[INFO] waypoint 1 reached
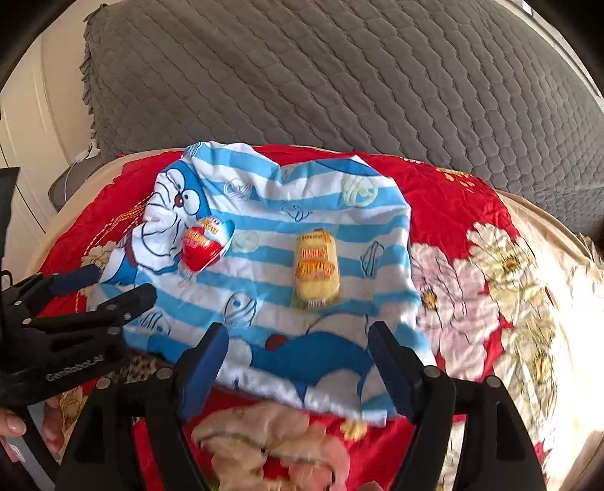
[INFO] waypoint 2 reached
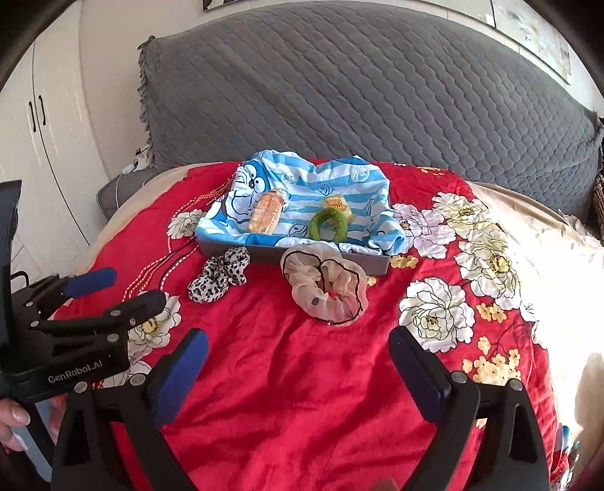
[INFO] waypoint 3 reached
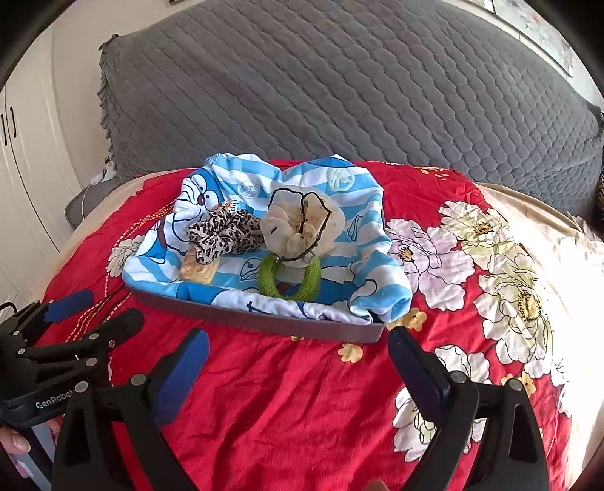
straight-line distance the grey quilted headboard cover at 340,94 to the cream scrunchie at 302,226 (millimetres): 434
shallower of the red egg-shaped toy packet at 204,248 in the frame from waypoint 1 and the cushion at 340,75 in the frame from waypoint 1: red egg-shaped toy packet
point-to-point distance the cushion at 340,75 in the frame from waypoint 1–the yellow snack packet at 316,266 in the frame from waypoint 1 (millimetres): 401
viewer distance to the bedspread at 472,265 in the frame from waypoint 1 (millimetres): 223
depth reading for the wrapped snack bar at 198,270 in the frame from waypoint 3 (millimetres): 243
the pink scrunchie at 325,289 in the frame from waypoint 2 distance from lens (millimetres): 275
